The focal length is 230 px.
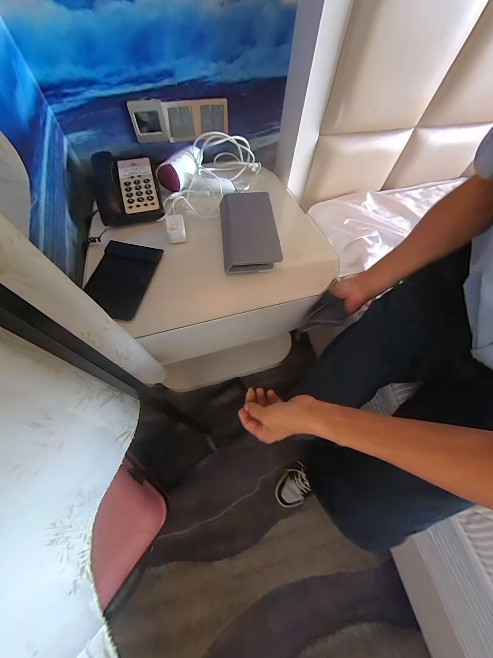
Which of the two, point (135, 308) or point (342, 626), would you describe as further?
point (342, 626)

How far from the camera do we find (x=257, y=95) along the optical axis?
64.8cm

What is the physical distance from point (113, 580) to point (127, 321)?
0.625 meters

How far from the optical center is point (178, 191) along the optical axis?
2.140 feet

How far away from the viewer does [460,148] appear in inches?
28.71

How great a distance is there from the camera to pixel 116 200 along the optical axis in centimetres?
55.9

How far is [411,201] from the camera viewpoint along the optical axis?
2.508 feet

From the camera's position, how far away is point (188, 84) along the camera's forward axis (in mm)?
591

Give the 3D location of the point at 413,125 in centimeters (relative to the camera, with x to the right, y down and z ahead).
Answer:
(48.4, -58.8, 66.8)

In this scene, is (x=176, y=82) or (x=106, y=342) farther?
(x=176, y=82)

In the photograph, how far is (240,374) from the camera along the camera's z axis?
100.6 cm

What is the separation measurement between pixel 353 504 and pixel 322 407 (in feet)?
0.662

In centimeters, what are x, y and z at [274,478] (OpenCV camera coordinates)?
(9.8, 52.9, 81.9)

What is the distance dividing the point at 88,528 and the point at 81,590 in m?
0.063

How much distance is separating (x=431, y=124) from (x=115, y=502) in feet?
4.434

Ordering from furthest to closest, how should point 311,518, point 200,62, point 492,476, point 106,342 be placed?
point 311,518 > point 200,62 > point 106,342 > point 492,476

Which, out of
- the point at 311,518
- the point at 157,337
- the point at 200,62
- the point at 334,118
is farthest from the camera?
the point at 311,518

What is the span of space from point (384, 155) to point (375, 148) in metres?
0.044

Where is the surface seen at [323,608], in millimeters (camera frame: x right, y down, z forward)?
(234, 849, 702)

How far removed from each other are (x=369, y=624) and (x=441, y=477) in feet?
2.644

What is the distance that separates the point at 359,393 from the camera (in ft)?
1.493

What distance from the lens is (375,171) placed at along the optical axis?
76.9 centimetres

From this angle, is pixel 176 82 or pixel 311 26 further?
pixel 176 82
